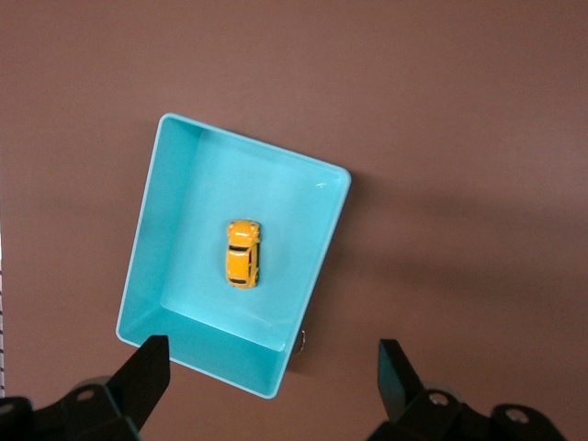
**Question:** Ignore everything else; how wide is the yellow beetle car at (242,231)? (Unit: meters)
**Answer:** It's about 0.046 m across.

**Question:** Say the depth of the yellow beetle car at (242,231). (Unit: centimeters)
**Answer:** Roughly 51.0 cm from the viewpoint.

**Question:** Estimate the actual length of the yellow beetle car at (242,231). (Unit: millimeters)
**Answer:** About 100 mm.

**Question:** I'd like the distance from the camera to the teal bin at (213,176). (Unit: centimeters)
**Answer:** The teal bin at (213,176) sits about 53.1 cm away.

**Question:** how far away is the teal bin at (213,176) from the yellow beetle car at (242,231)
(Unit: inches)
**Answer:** It's about 3.8 in.

